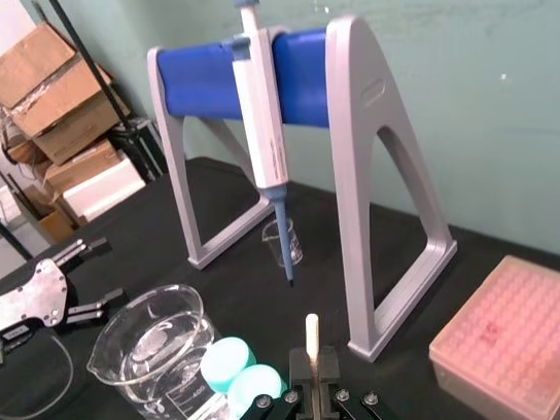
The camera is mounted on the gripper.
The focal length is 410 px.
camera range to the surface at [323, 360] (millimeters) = 159
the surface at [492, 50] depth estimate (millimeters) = 589
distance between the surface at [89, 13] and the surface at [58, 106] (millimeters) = 385
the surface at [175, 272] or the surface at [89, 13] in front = surface at [175, 272]
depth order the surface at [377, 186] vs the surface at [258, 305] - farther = surface at [377, 186]
